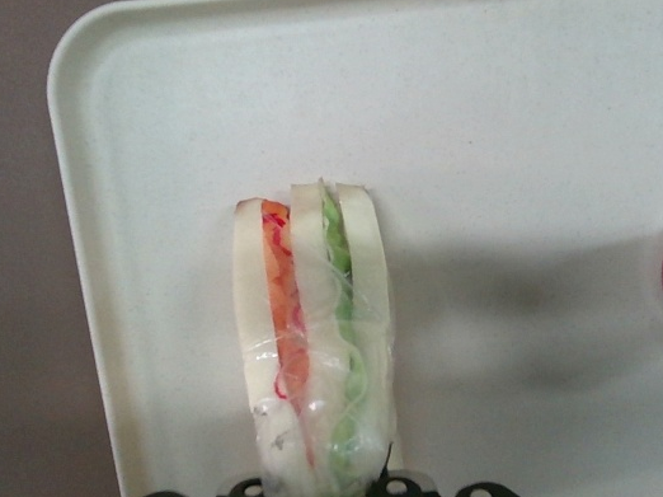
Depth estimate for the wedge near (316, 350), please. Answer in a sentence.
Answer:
The camera is 5.1 in from the wedge near (316, 350).
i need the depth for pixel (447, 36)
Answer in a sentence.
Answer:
It's 7.3 in away.
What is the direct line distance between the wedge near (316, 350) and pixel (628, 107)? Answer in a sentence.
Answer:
It comes to 6.0 in.
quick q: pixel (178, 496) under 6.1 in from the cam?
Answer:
yes
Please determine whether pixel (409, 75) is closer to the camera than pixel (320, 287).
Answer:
no
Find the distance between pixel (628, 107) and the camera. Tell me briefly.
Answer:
About 7.2 in from the camera.
